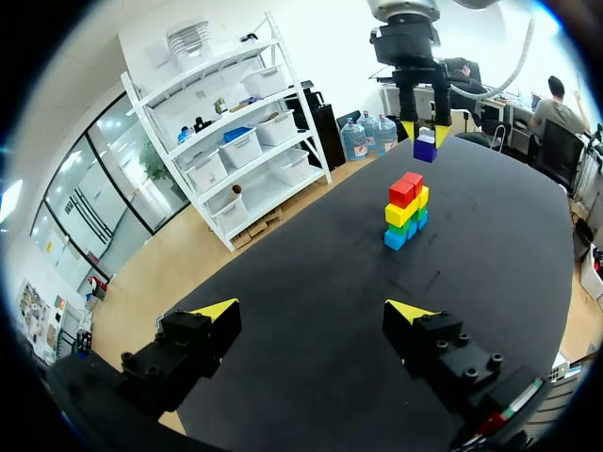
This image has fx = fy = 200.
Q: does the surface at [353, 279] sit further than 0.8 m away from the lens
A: nope
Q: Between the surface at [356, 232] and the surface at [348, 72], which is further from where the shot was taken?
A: the surface at [348, 72]
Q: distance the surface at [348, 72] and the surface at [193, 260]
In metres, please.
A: 2.73 m
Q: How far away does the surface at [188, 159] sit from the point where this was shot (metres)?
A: 1.42 m
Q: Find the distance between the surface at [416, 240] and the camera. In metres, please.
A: 0.34 m
